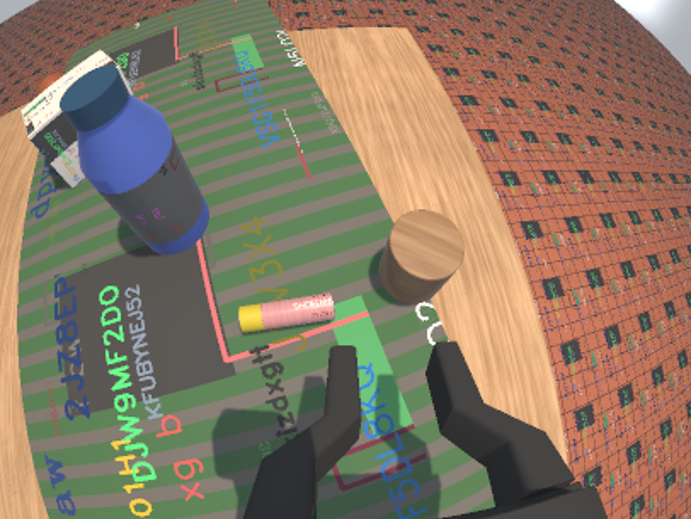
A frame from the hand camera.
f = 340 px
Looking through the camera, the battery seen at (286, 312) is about 17.2 cm away.
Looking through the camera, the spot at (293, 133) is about 24.1 cm away.
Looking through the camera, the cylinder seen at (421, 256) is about 16.2 cm away.
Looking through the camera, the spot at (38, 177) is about 22.0 cm away.
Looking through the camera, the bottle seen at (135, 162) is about 12.6 cm away.
